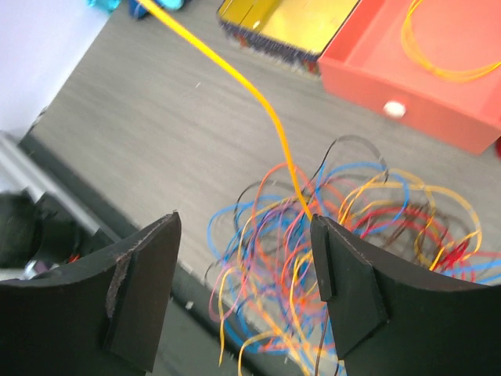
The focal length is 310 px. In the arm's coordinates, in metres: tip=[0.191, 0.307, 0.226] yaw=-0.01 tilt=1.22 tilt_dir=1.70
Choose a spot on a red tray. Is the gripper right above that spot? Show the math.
Red tray: pixel (439, 115)
Where the gripper would land: (314, 261)
Offset right in the picture: about 0.133 m
Offset up in the picture: about 0.126 m
Picture right, in the arm's axes = (cos(yaw), sin(yaw)) = (cos(-0.01), sin(-0.01)) = (1.000, -0.010)
Picture up, in the arm's axes = (-sin(yaw), cos(yaw)) = (0.010, 1.000)
Move = offset right * picture right + offset up * picture up = 0.133 * (1.000, -0.010) + 0.126 * (0.010, 1.000) = (0.134, 0.125) m
Goal = tip + move = (0.191, 0.307) + (0.134, 0.125) = (0.325, 0.432) m
Length of the move = sqrt(0.134^2 + 0.125^2) = 0.183 m
Lined up (within 0.02 m)? 0.183 >= 0.02, so no
